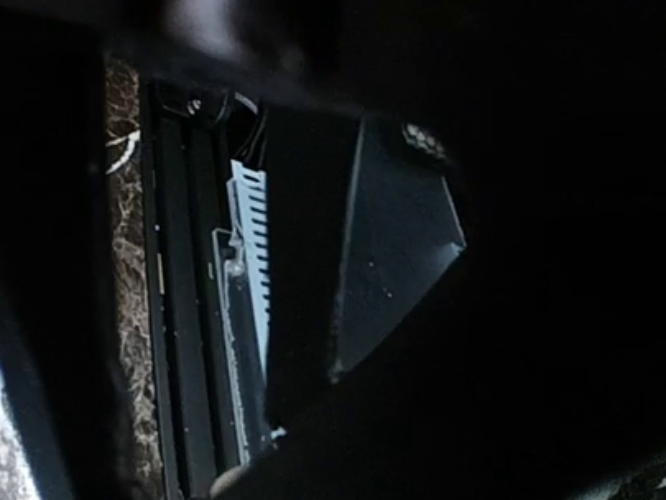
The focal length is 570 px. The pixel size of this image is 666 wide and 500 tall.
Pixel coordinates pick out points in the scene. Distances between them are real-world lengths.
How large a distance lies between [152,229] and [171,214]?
2.4cm

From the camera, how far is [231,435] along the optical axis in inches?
13.76

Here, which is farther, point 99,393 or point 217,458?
point 217,458

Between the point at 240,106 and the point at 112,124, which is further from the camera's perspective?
the point at 240,106

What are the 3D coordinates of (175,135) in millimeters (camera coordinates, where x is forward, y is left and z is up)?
(426, 123, 90)

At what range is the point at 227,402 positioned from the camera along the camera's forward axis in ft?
1.179

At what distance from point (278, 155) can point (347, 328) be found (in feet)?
1.317

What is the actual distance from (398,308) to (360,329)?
78mm

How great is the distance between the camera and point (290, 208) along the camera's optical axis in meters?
0.094

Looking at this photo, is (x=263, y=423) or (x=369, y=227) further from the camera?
(x=369, y=227)

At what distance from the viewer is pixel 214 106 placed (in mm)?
480

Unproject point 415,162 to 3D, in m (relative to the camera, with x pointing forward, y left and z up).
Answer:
(0.752, -0.112, 0.117)

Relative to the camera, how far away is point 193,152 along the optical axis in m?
0.435

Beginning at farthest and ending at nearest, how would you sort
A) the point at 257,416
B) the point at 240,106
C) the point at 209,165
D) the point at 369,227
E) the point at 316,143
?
the point at 369,227 > the point at 240,106 > the point at 209,165 > the point at 257,416 > the point at 316,143

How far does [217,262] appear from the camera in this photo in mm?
402

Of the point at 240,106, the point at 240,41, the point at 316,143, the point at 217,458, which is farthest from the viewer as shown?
the point at 240,106

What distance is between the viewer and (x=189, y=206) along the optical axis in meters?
0.410

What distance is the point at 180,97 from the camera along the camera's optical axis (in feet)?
1.456

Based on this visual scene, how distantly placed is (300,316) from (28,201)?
6.0 cm

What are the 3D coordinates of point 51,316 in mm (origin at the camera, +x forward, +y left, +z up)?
(43, 23, -6)

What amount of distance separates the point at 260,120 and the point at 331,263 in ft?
1.485

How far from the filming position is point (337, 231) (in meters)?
0.093

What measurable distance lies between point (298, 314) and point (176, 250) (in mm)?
301
